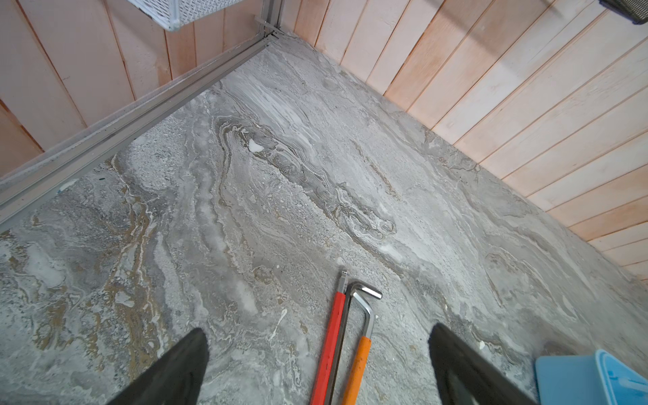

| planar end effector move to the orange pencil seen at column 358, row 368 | right 41 mm, down 142 mm |
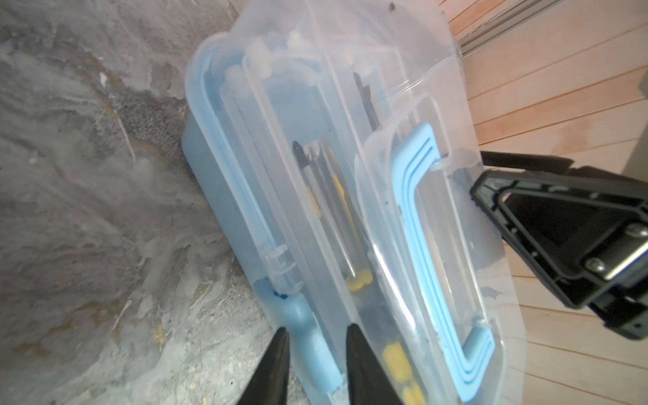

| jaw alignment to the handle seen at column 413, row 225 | right 40 mm, up 41 mm |
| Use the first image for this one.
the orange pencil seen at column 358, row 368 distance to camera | 221 mm |
